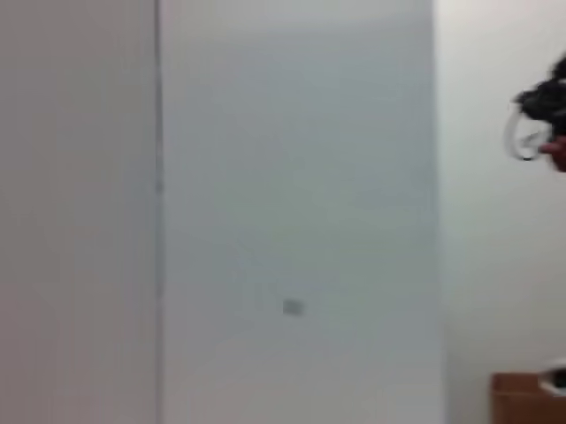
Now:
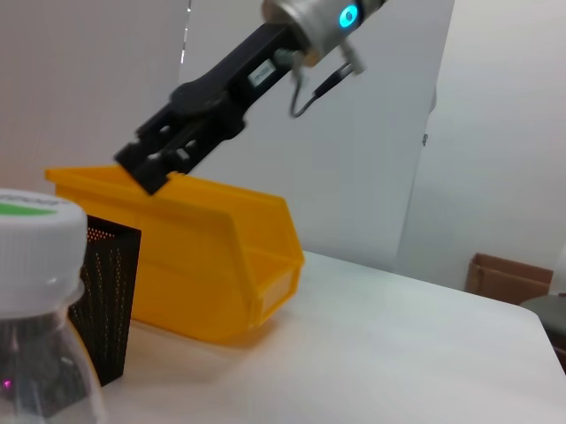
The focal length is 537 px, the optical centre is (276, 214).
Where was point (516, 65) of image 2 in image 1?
[471, 184]
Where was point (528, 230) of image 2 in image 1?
[535, 341]
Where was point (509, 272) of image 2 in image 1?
[531, 390]
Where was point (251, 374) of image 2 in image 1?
out of view
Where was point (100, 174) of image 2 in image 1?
out of view
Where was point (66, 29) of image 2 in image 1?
[21, 357]
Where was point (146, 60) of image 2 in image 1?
[117, 336]
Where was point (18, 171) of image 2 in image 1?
out of view
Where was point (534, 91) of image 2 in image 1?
[495, 204]
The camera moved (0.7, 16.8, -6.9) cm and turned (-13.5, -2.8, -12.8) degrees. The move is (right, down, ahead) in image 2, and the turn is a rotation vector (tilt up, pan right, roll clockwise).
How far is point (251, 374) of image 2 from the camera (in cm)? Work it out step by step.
Match in image 1: out of view, so can't triangulate
Depth ≈ 43.2 cm
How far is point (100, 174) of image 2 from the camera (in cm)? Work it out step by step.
Match in image 1: out of view, so can't triangulate
Depth ≈ 54.6 cm
